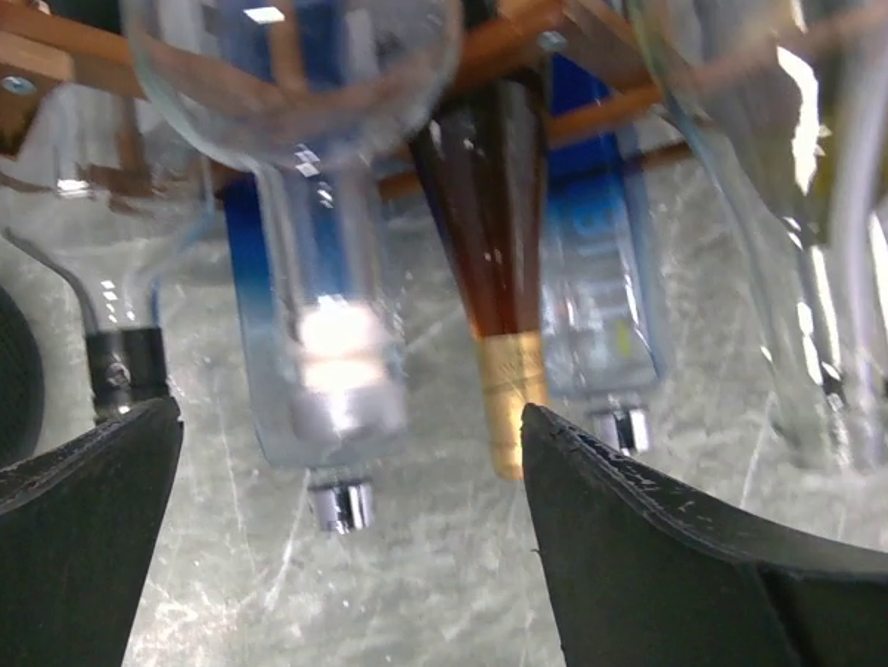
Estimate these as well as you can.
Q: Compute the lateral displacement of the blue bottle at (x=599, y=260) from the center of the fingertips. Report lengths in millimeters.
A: Right 138 millimeters
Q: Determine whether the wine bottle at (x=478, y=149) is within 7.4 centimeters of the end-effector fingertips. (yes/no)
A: No
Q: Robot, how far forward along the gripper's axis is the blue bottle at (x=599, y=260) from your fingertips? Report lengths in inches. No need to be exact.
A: Approx. 8 inches
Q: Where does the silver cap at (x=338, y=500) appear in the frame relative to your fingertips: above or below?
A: Below
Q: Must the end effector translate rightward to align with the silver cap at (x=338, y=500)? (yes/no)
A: No
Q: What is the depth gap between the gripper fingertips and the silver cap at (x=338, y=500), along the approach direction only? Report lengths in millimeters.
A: Approx. 57 millimeters
